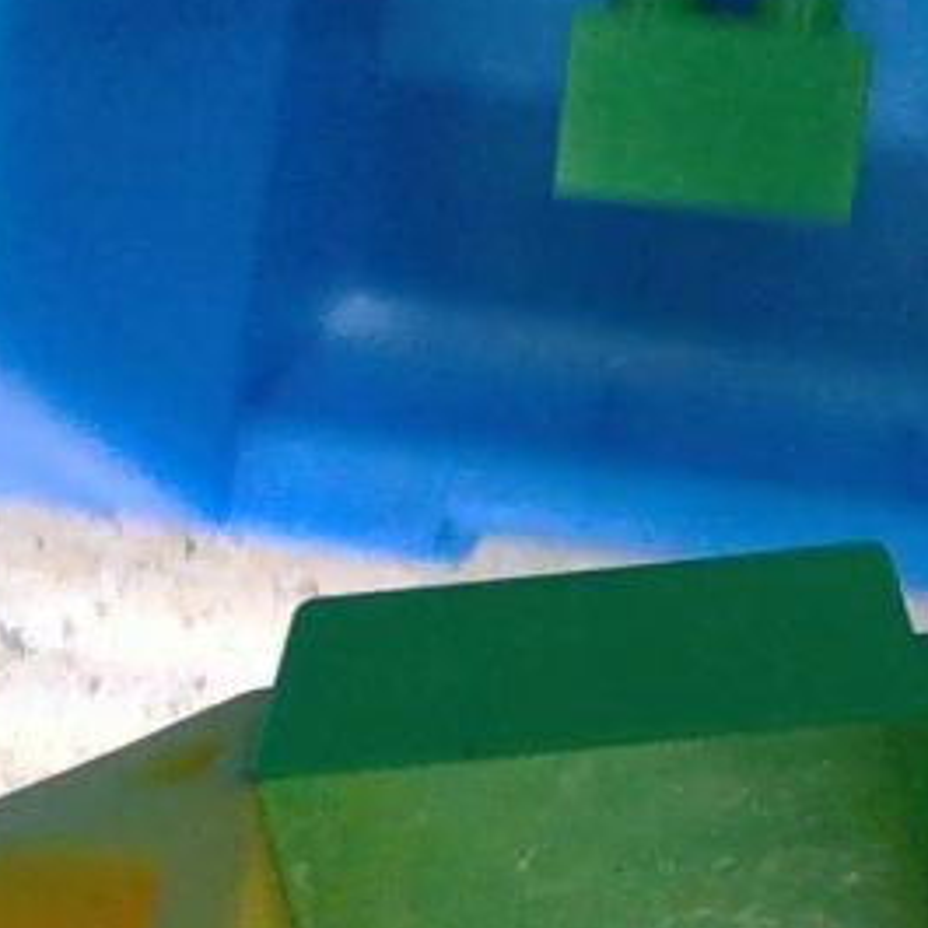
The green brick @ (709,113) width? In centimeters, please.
1.9 centimeters

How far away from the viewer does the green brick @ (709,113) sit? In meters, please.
0.140 meters

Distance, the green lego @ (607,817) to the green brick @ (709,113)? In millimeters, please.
79 millimeters

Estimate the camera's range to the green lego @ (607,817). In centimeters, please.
7.7 centimeters

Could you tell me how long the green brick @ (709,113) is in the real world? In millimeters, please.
30 millimeters

